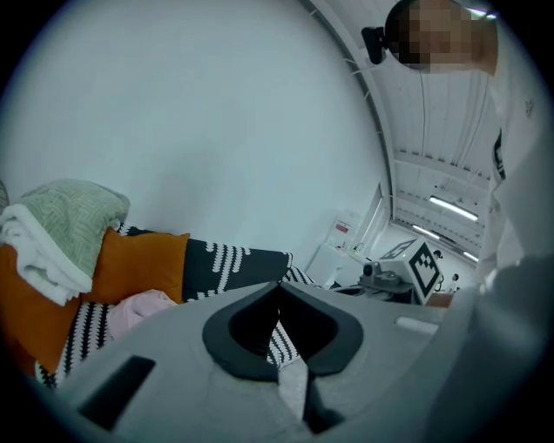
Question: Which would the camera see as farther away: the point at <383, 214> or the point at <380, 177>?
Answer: The point at <383, 214> is the more distant one.

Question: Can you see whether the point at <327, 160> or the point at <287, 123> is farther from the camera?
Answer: The point at <327, 160> sits farther back.

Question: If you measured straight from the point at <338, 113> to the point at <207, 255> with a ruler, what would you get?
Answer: Around 1579 mm, point to point.

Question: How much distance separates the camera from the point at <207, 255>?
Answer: It's roughly 706 mm from the lens.

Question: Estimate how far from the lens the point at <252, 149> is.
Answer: The camera is 701 mm from the point at <252, 149>.

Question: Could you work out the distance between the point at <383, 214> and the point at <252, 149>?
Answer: About 4500 mm apart.

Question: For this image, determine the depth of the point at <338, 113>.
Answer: That's 955 mm.

